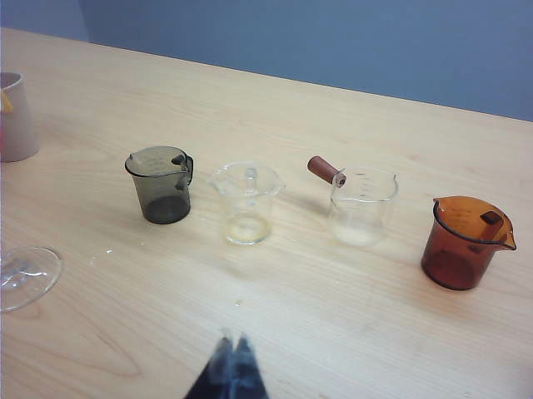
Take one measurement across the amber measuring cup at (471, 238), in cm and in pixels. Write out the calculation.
Physical size ≈ 7.8 cm
Edges: (461, 289), (480, 199)
Apparent size = √((480 - 461)² + (289 - 199)²) = 92 px
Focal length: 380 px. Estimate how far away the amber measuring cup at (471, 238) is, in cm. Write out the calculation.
Depth = focal length × physical size / apparent size = 380 × 7.8 / 92 = 32.2 cm
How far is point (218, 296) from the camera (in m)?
0.318
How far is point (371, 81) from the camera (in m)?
0.669
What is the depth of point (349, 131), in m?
0.560
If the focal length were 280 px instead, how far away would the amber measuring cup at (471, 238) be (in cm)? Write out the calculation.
Depth = focal length × physical size / apparent size = 280 × 7.8 / 92 = 23.7 cm
